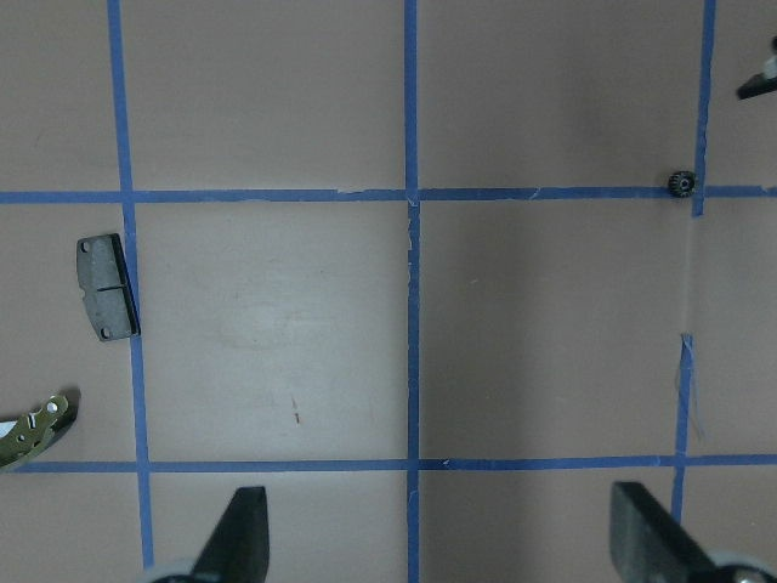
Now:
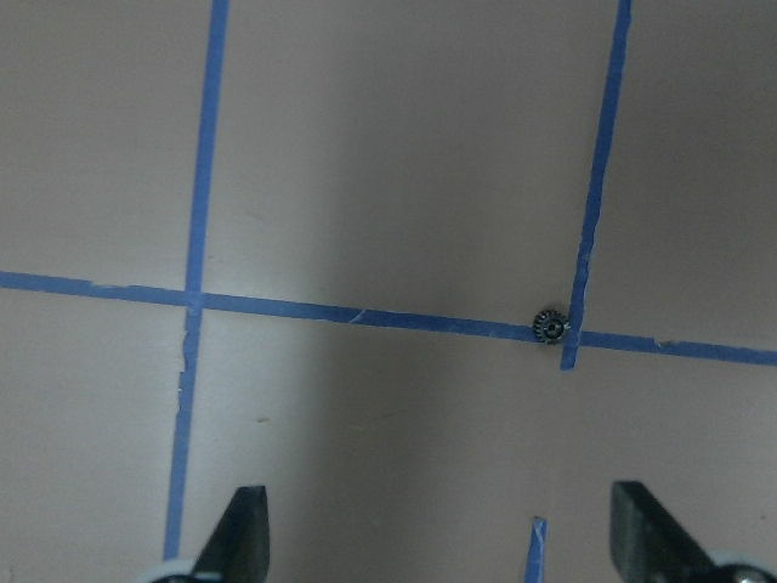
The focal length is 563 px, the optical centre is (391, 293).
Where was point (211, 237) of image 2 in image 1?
[422, 146]
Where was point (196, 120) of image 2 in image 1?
[404, 60]
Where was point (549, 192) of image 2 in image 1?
[671, 82]
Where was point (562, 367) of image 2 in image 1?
[693, 215]
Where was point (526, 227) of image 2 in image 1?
[656, 111]
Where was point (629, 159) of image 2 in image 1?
[729, 50]
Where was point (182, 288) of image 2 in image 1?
[404, 187]
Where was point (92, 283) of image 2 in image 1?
[338, 191]
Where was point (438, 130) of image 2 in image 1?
[584, 45]
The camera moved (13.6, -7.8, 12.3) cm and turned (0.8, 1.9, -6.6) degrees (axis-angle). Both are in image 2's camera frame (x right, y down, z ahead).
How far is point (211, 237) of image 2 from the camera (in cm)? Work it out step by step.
Match in image 1: (422, 146)
Lens distortion: small
With the camera's turn undone = (422, 146) rotated by (-0.8, -1.9, 6.6) degrees = (419, 158)
Parallax in x = 419 − 211 = 208 px
Pixels from centre = 419 − 391 = 28 px
Depth = (focal length × move right − pixels from centre × move ahead) / parallax = (563 × 13.6 − 28 × 12.3) / 208 = (7656.8 − 344.4) / 208 = 7312.4 / 208 = 35.2 cm
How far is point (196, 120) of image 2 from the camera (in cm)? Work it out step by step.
Match in image 1: (404, 60)
Lens distortion: small
With the camera's turn undone = (404, 60) rotated by (-0.8, -1.9, 6.6) degrees = (411, 71)
Parallax in x = 411 − 196 = 215 px
Pixels from centre = 411 − 391 = 20 px
Depth = (focal length × move right − pixels from centre × move ahead) / parallax = (563 × 13.6 − 20 × 12.3) / 215 = (7656.8 − 246) / 215 = 7410.8 / 215 = 34.5 cm
